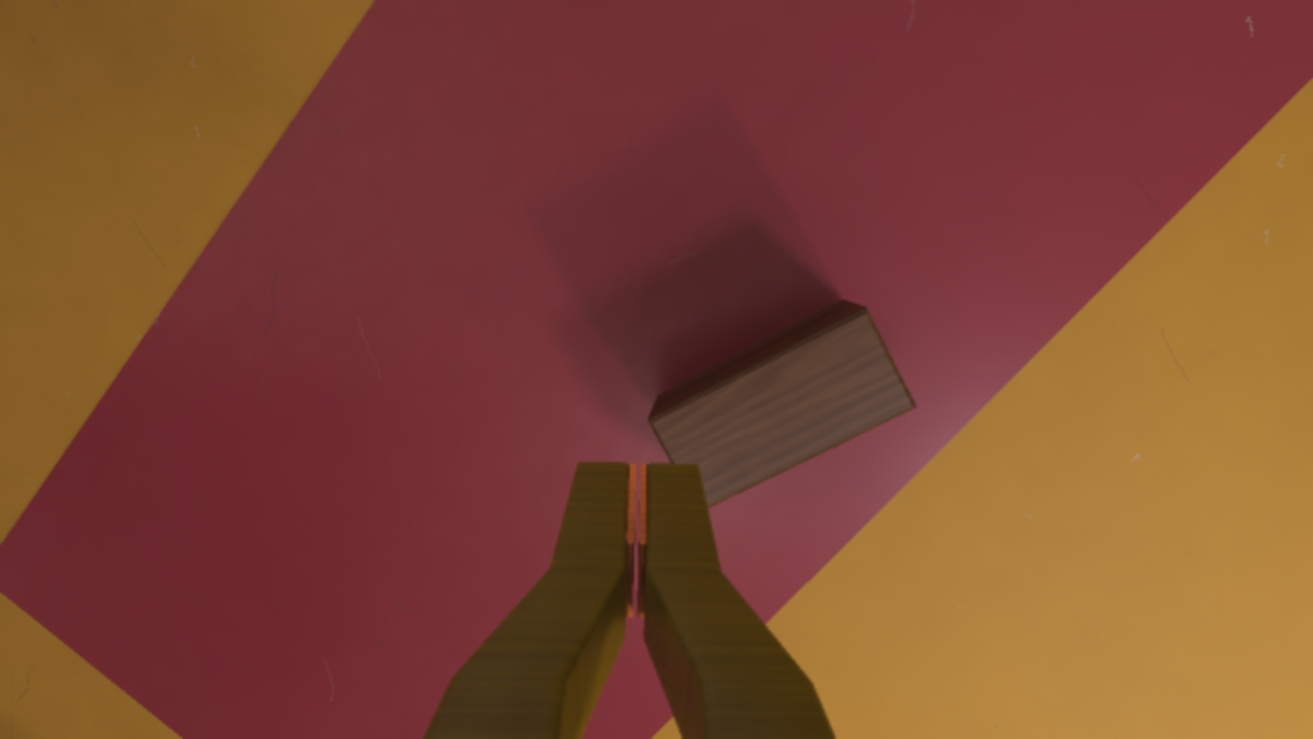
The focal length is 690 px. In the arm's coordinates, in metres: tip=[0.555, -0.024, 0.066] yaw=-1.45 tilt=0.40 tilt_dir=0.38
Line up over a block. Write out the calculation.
Block: at (782, 401)
Spot straight below the gripper: (677, 378)
Gap right in the image ≈ 0.035 m
Gap up in the image ≈ 0.003 m
Image right, in the arm's axes = (cos(yaw), sin(yaw)) = (cos(-1.45), sin(-1.45)) = (0.121, -0.993)
Image up, in the arm's axes = (-sin(yaw), cos(yaw)) = (0.993, 0.121)
Move = gap right * image right + gap up * image up = 0.035 * (0.121, -0.993) + 0.003 * (0.993, 0.121) = (0.007, -0.034) m
Target = tip + move = (0.555, -0.024) + (0.007, -0.034) = (0.562, -0.058) m
Distance to move = sqrt(0.007^2 + (-0.034)^2) = 0.035 m
Lined up already (within 0.02 m)? 0.035 >= 0.02, so no
